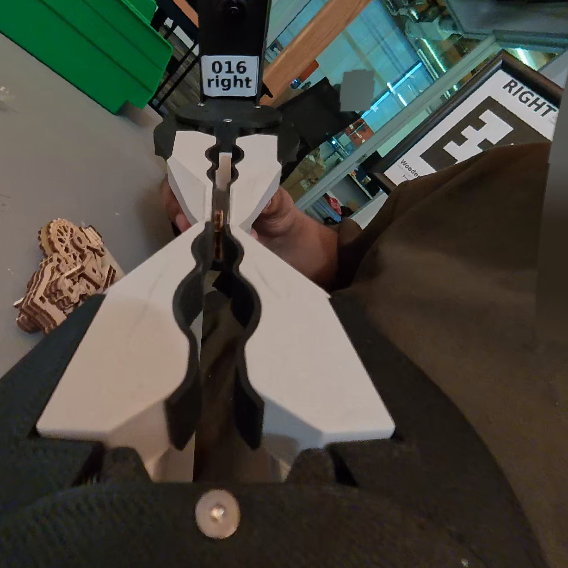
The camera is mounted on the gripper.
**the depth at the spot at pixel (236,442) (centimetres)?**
21.6 centimetres

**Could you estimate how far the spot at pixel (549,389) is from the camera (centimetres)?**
21.3 centimetres

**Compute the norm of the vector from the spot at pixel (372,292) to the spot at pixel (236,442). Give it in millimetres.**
153 millimetres

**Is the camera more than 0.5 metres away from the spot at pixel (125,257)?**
nope

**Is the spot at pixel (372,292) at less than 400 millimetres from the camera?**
yep

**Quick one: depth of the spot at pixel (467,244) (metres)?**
0.295 metres

